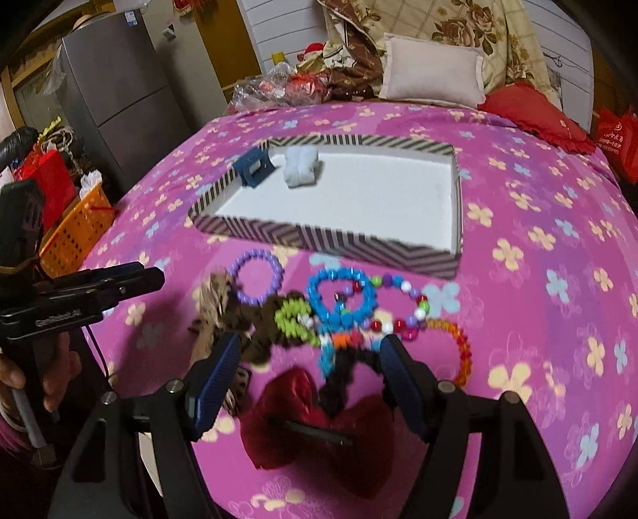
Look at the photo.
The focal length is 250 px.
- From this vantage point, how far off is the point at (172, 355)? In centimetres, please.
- approx. 21.1 centimetres
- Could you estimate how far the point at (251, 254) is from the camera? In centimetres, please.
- approx. 26.6 centimetres
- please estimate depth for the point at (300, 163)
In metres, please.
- approx. 0.317 metres
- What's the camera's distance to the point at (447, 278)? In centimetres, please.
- approx. 19.3 centimetres
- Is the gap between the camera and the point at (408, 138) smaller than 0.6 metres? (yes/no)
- yes
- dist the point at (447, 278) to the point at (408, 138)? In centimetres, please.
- approx. 23.6 centimetres
